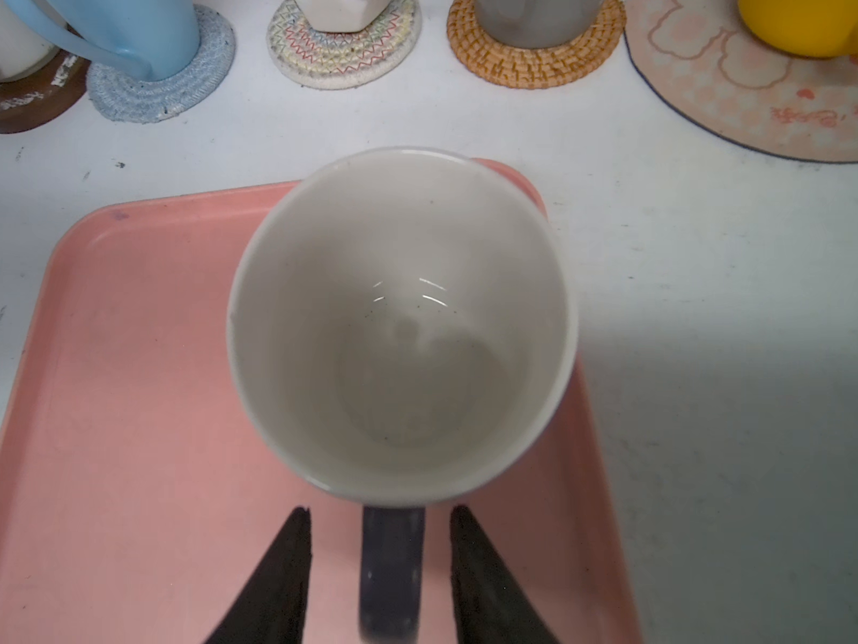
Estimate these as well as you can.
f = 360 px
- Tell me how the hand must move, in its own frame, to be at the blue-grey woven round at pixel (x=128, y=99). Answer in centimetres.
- Using the gripper's own axes, the move from the fingertips to the blue-grey woven round at pixel (x=128, y=99) is 17.1 centimetres to the left, 10.1 centimetres up and 22.7 centimetres forward.
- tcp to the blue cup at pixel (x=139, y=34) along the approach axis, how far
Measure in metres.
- 0.208 metres or so.
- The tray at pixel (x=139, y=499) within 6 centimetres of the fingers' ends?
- No.
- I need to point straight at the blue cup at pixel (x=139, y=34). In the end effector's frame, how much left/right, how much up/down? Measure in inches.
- In gripper coordinates, pointing the fingers straight at the blue cup at pixel (x=139, y=34) calls for a shift of 5.6 inches to the left and 5.2 inches up.
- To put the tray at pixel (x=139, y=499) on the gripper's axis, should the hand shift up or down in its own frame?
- In the gripper's own frame, the vertical direction toward the tray at pixel (x=139, y=499) is down.
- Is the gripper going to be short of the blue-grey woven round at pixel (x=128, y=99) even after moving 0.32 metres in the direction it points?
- No.
